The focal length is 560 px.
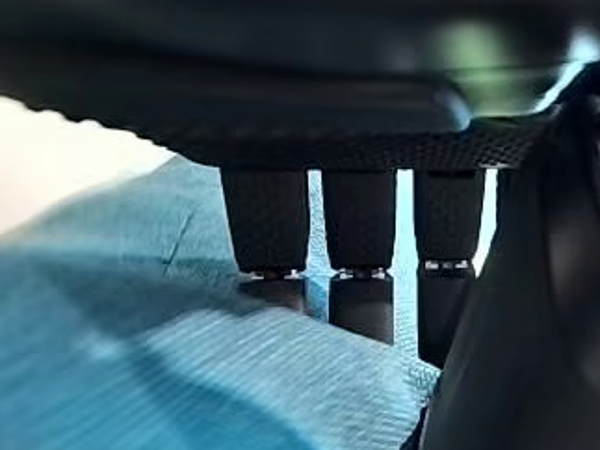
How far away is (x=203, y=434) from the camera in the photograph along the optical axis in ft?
0.291

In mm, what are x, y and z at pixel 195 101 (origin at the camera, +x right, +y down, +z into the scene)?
(-11, -14, 68)

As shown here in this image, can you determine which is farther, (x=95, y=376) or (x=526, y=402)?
(x=95, y=376)

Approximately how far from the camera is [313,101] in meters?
0.065

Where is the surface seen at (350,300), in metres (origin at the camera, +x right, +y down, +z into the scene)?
(0.013, 0.019, 0.143)

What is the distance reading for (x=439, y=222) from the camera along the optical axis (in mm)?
135

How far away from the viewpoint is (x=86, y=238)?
0.497 feet

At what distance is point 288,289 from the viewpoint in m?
0.144

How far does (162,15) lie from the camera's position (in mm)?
59

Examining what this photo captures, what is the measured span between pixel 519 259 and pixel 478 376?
0.017 m

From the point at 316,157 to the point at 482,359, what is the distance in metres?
0.041

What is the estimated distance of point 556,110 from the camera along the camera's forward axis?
0.220 feet

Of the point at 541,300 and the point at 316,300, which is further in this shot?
the point at 316,300

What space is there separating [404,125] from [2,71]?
0.139 ft

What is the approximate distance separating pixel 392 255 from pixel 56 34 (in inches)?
3.91

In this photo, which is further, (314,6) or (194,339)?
(194,339)

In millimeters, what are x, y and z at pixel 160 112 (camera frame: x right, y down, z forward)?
(-15, -13, 70)

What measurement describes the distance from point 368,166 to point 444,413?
4.0cm

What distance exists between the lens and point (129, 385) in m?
0.088

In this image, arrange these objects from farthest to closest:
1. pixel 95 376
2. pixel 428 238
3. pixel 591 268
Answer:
pixel 428 238
pixel 95 376
pixel 591 268

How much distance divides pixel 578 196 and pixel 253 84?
3.8 cm

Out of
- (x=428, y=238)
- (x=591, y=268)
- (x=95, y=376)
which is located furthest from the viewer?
(x=428, y=238)

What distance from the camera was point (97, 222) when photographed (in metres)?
0.158
